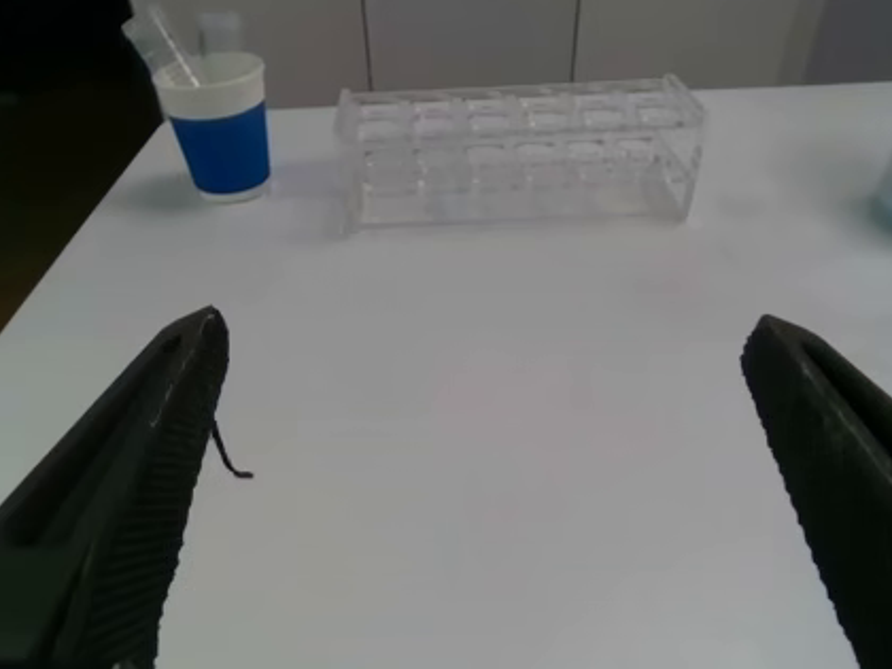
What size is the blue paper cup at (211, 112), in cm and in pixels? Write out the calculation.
Actual span ≈ 10.4 cm
Endpoints: (209, 56), (216, 200)
Span in pixels = √((216 - 209)² + (200 - 56)²) = 144 px
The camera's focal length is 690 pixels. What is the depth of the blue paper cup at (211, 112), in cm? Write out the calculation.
Distance = focal length × actual span / span in pixels = 690 × 10.4 / 144 = 49.8 cm
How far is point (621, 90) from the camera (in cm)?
48.1
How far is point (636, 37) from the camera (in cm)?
124.1
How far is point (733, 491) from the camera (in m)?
0.300
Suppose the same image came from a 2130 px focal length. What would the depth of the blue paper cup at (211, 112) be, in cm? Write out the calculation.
Distance = focal length × actual span / span in pixels = 2130 × 10.4 / 144 = 153.8 cm
